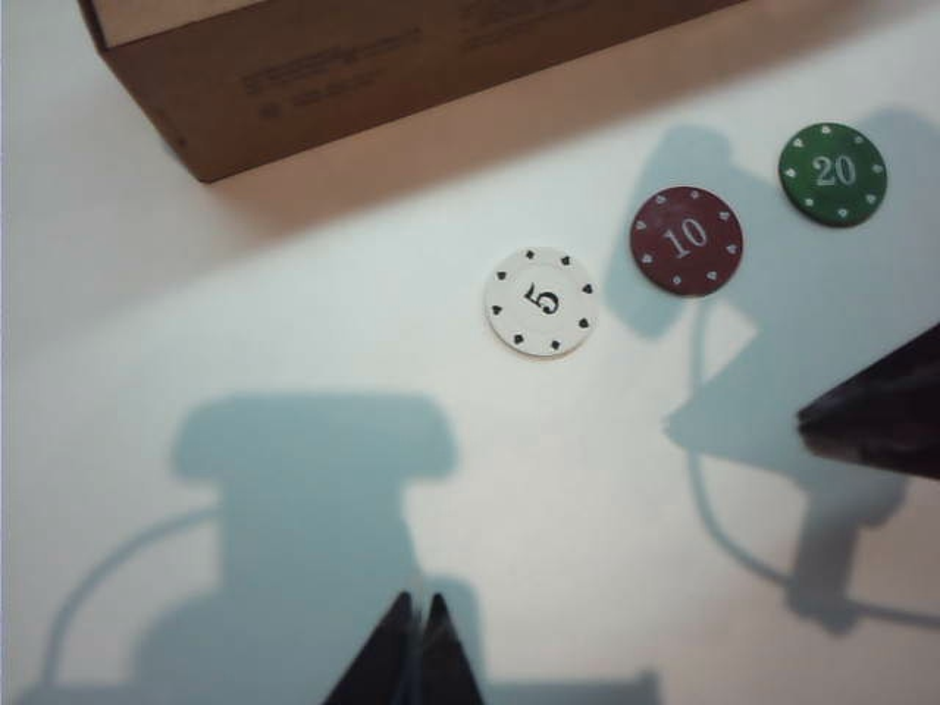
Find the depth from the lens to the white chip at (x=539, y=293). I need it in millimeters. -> Estimated at 229 millimeters.
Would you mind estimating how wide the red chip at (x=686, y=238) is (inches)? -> 1.5 inches, roughly.
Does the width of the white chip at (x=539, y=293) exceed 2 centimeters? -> Yes
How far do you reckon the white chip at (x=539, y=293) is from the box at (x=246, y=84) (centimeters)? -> Best guess: 11.2 centimeters.
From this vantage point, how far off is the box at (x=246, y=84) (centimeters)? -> About 20.0 centimeters.
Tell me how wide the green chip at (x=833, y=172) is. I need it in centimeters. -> Maybe 3.9 centimeters.
